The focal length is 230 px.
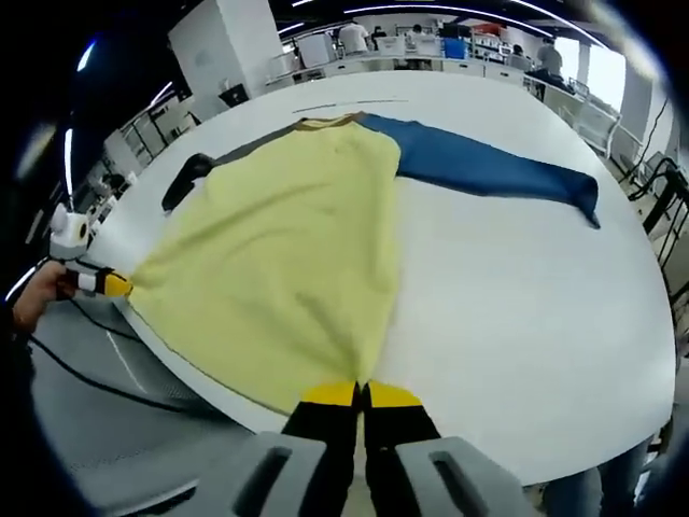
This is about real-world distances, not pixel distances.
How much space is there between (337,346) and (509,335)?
111mm

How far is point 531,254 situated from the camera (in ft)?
0.478

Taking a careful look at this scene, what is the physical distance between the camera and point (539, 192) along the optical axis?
179 millimetres

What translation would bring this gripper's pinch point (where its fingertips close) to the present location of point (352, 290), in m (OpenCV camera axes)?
(-0.014, -0.046, 0.019)

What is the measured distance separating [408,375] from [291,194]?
0.665ft

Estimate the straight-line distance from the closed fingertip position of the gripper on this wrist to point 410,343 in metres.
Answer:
0.026

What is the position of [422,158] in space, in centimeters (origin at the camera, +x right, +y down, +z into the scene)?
(7.5, -13.4, 22.8)

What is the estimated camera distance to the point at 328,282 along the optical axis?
153mm

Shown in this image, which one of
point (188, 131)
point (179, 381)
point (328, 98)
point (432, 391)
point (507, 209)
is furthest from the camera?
point (188, 131)

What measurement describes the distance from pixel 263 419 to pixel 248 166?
33.9 centimetres

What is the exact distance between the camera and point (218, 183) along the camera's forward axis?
0.280 metres

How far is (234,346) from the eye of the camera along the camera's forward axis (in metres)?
0.144

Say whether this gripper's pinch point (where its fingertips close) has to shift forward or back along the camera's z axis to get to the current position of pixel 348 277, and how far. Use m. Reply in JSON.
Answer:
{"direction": "forward", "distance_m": 0.025}

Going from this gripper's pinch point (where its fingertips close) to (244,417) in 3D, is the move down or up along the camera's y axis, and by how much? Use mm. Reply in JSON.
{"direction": "down", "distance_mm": 42}

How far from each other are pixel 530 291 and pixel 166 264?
1.251 feet

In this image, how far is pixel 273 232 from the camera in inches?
7.72

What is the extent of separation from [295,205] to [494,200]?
196 millimetres

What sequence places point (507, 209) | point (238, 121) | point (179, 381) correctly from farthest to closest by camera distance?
point (238, 121) > point (507, 209) > point (179, 381)

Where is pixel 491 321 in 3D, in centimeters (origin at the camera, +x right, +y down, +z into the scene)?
(8.8, 3.0, 12.8)

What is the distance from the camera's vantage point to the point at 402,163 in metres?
0.226

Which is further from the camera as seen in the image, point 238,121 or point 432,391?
point 238,121

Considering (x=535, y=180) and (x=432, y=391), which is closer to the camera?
(x=432, y=391)

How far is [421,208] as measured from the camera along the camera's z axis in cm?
19.0

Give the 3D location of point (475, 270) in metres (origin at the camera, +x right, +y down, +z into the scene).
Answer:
(0.086, -0.004, 0.149)

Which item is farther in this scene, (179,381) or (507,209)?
(507,209)

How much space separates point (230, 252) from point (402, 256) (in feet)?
0.521

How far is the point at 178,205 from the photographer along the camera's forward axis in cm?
32.5
